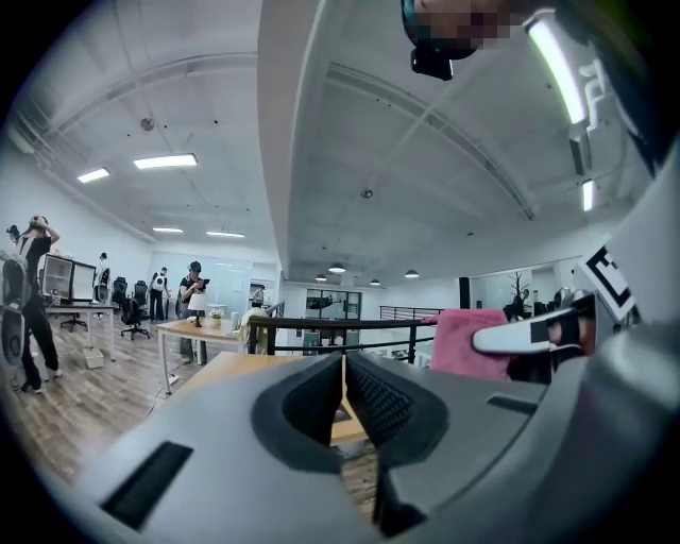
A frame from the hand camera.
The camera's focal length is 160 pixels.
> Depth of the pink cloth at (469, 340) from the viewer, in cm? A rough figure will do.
That's 14 centimeters.
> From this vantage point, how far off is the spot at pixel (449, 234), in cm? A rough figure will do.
Roughly 425 centimeters from the viewpoint.
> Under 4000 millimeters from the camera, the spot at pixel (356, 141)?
Yes
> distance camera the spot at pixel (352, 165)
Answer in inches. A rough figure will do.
97 inches or so.
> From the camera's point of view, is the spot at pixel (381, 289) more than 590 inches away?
No
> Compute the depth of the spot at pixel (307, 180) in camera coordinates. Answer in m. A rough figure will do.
Depth: 2.86 meters.
